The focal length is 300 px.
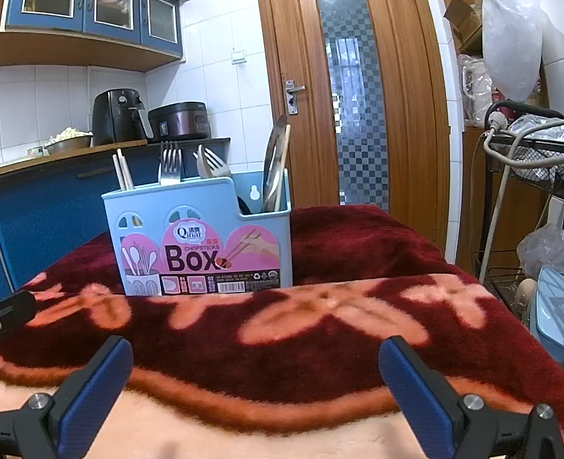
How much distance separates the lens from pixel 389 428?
0.118 meters

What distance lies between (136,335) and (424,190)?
4.674ft

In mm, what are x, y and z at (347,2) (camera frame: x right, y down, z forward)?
(360, -1150, 1167)

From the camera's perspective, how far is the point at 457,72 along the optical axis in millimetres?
1077

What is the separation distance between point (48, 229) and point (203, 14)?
145.8 cm

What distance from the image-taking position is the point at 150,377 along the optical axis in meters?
0.164

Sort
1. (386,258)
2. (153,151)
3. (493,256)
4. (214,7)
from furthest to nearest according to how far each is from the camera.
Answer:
(214,7)
(153,151)
(493,256)
(386,258)

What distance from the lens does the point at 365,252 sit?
34.9 cm

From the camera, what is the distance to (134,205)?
10.41 inches

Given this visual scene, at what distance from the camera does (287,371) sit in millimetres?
170

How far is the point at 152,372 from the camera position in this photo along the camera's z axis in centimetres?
16.9

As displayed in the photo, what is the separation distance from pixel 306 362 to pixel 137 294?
20.7 centimetres

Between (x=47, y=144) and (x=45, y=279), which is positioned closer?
(x=45, y=279)

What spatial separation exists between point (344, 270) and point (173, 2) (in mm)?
1817

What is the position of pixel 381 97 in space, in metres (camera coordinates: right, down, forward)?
(0.485, -0.639, 1.290)

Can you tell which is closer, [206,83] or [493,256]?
[493,256]

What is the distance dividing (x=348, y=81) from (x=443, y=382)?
1.483 meters

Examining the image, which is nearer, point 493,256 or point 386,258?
point 386,258

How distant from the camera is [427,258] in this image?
0.310 metres

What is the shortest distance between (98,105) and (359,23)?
1.277 meters

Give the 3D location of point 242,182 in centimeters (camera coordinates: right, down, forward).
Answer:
(-4.2, -5.1, 31.9)

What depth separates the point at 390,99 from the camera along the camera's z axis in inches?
50.11

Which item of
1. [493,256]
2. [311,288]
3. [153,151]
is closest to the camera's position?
[311,288]
